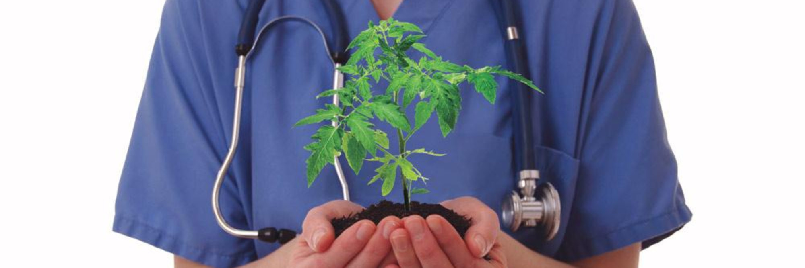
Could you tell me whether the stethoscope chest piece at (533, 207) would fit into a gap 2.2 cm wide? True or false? False
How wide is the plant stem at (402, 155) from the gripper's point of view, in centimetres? Around 0.4 cm
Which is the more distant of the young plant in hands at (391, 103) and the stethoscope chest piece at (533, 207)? The stethoscope chest piece
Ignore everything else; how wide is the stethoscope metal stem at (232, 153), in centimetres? Around 0.6 cm
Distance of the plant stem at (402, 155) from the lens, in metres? Around 1.122 m
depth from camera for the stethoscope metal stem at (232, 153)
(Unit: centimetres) Around 130.9 cm
